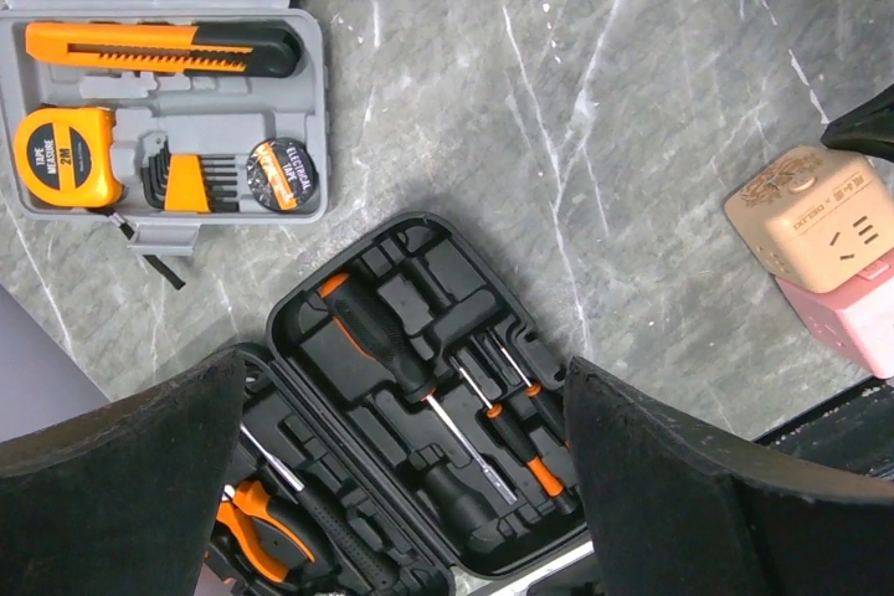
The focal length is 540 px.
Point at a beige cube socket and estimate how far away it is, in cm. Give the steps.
Pixel: (816, 216)
Opposite edges: (778, 160), (856, 271)
Size in the image = √((856 − 778)² + (271 − 160)²) = 136 px
True size ≈ 7.5 cm
Depth = focal length × true size / size in the image = 540 × 7.5 / 136 = 29.8 cm
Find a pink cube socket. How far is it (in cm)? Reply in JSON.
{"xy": [882, 319], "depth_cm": 28.8}
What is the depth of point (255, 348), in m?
0.360
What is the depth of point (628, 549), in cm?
10.0
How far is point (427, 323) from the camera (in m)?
0.345
